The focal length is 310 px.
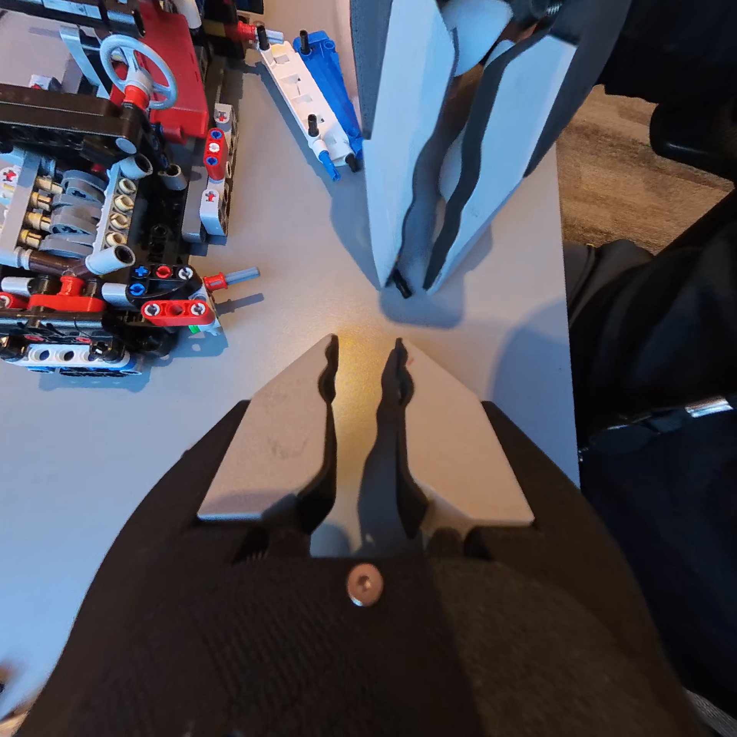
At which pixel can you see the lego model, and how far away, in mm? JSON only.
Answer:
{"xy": [99, 207], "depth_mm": 121}

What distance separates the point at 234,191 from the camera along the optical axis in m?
0.167

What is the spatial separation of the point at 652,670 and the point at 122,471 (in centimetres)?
16.3

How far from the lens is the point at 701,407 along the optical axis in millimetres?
159

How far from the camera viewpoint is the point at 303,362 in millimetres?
112

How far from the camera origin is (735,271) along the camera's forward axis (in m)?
0.170

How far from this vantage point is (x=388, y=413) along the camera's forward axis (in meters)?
0.151

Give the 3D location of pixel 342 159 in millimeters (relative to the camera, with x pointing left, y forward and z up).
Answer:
(15, 179, 121)

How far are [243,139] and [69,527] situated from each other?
0.205 metres

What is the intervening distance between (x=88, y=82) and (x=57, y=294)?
0.129m

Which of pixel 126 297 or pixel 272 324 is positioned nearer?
pixel 126 297

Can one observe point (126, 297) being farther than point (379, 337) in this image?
No

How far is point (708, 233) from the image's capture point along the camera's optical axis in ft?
1.176

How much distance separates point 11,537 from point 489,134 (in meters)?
0.237

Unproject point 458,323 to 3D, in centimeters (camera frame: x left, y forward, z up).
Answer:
(-5.0, 17.0, 2.5)

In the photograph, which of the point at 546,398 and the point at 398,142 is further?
the point at 546,398

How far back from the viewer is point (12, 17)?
17.0cm

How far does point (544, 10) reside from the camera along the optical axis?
0.105 metres
